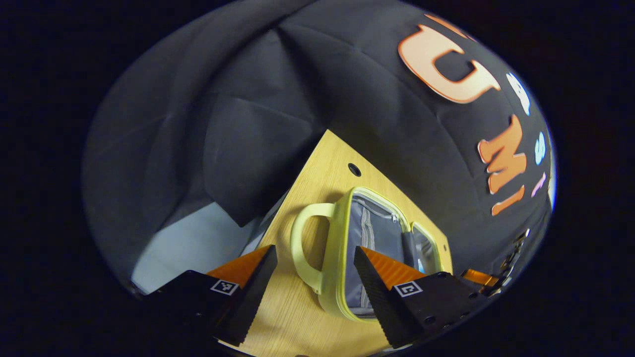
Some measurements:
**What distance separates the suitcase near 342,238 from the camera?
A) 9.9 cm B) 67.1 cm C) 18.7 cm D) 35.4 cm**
C) 18.7 cm

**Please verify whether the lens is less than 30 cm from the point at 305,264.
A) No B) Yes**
B) Yes

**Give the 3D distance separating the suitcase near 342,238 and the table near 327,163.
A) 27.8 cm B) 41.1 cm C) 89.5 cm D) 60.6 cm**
A) 27.8 cm

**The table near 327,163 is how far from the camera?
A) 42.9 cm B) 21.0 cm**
A) 42.9 cm

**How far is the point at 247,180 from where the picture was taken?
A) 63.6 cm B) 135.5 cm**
A) 63.6 cm

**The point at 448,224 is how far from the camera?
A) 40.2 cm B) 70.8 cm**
B) 70.8 cm

